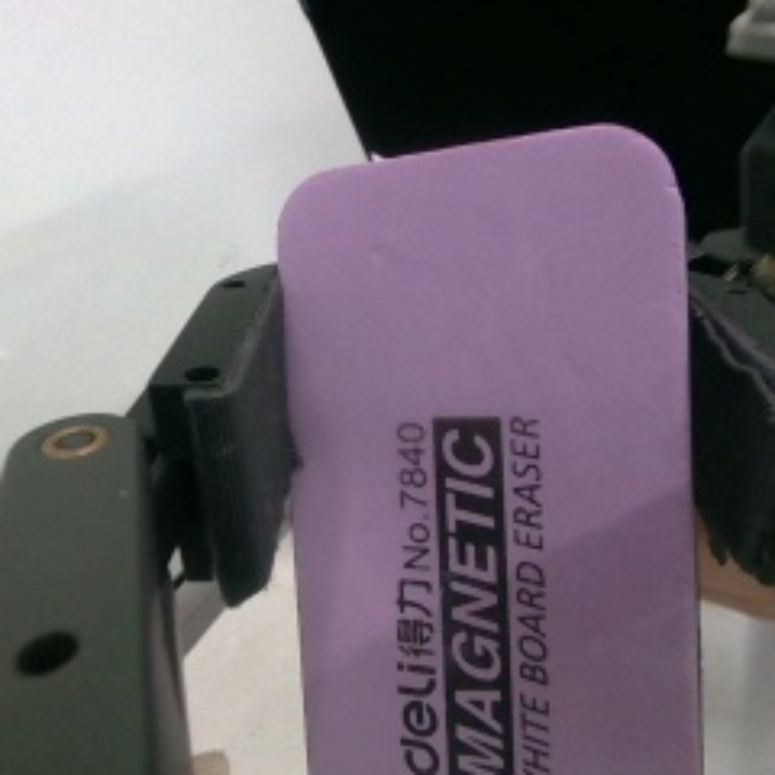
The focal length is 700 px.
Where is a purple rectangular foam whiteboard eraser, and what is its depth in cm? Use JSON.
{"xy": [482, 259], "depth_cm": 9.3}
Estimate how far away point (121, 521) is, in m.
0.07
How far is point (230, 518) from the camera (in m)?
0.08
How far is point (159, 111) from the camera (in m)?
0.22
